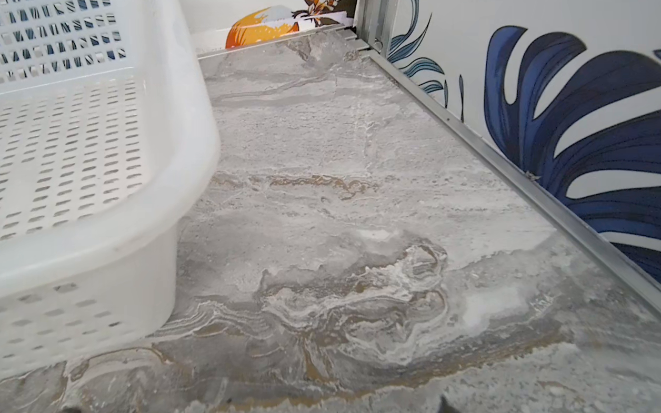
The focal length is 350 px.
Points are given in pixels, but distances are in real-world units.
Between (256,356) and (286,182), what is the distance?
0.389ft

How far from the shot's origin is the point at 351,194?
248 millimetres

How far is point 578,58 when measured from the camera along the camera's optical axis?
256 millimetres

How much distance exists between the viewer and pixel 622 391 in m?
0.178

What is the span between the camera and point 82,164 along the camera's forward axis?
0.238 meters

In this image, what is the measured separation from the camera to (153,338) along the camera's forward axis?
162mm

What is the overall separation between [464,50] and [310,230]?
0.204m

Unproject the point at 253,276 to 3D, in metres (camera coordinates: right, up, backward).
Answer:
(-0.044, -0.037, -0.194)

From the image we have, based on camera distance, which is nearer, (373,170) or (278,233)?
(278,233)

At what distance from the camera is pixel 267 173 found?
25.1 cm

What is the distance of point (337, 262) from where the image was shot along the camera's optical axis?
0.207m

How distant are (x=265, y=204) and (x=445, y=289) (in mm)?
116

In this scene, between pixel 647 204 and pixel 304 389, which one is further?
pixel 647 204

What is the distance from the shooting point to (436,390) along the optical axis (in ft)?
0.542

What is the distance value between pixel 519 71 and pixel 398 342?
0.211 meters

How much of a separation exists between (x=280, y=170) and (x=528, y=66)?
0.603ft

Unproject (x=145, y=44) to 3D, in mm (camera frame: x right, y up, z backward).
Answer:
(-182, 148, -327)

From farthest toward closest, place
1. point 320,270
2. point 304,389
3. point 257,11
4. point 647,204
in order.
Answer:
point 257,11 → point 647,204 → point 320,270 → point 304,389

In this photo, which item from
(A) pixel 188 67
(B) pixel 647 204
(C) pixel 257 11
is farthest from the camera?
(C) pixel 257 11

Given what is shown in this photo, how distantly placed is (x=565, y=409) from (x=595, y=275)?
0.281 ft

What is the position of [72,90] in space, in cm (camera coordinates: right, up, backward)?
(-25.4, 10.8, -31.2)

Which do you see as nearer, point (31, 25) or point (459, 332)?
point (459, 332)

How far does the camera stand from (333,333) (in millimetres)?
176
